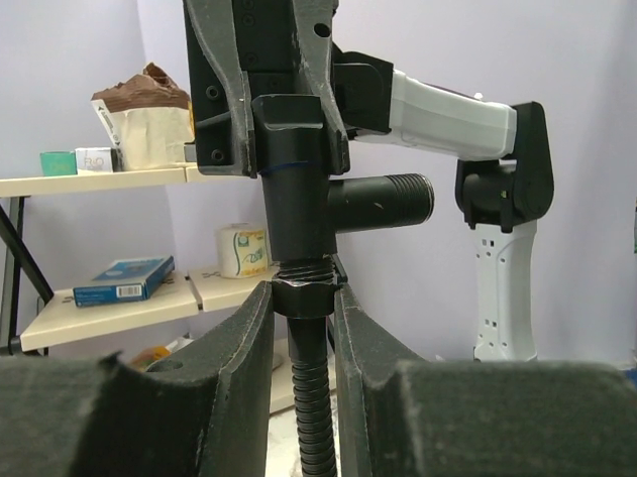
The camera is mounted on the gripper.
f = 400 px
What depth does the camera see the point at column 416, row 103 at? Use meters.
0.348 m
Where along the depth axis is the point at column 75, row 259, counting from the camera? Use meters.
0.798 m
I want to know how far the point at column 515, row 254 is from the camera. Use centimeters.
45.6 cm
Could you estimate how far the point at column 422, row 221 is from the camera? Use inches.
6.0 in
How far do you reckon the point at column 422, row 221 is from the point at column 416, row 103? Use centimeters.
23.1 cm
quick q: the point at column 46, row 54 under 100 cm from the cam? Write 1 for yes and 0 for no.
1
